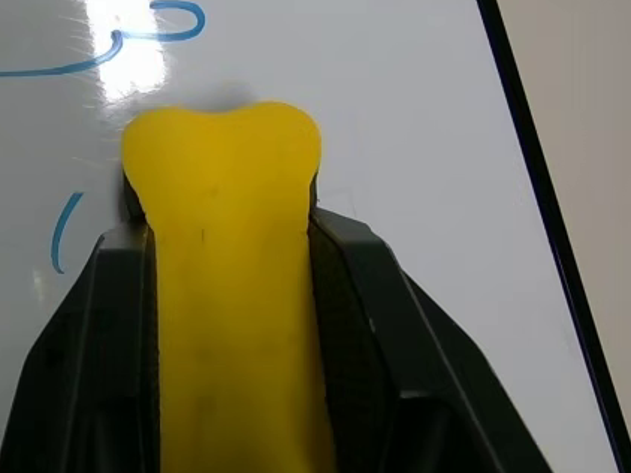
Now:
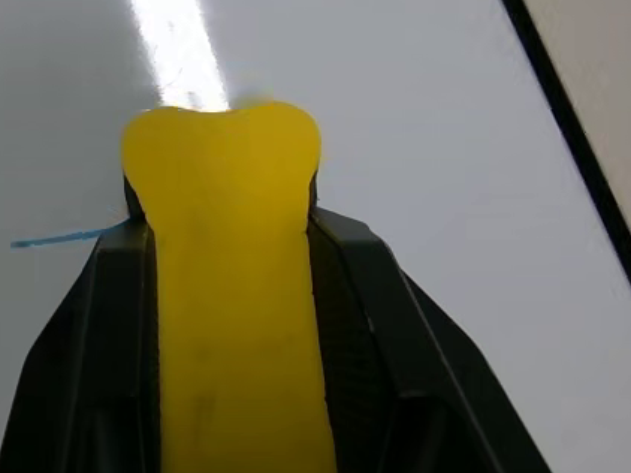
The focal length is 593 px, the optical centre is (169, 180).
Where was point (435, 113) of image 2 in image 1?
[375, 8]
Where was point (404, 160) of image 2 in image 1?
[343, 50]
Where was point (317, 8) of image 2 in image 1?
out of view
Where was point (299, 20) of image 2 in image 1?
out of view
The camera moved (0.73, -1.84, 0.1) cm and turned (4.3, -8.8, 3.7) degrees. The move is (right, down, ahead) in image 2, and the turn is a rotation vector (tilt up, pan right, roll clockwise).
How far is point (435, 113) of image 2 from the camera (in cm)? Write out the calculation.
In image 1: (375, 8)
Lens distortion: small
With the camera's turn undone = (375, 8) rotated by (-4.3, 8.8, -3.7) degrees = (467, 29)
Disparity in y = 29 − 113 = -84 px
Pixels from centre = 29 − 180 = -151 px
Depth = (focal length × move down − pixels from centre × move ahead) / disparity = (593 × (-1.84) − (-151) × 0.1) / (-84) = (-1091.12 − (-15.1)) / (-84) = -1076.02 / (-84) = 12.8 cm
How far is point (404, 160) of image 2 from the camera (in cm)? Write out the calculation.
In image 1: (343, 50)
Lens distortion: small
With the camera's turn undone = (343, 50) rotated by (-4.3, 8.8, -3.7) degrees = (436, 75)
Disparity in y = 75 − 160 = -85 px
Pixels from centre = 75 − 180 = -105 px
Depth = (focal length × move down − pixels from centre × move ahead) / disparity = (593 × (-1.84) − (-105) × 0.1) / (-85) = (-1091.12 − (-10.5)) / (-85) = -1080.62 / (-85) = 12.7 cm
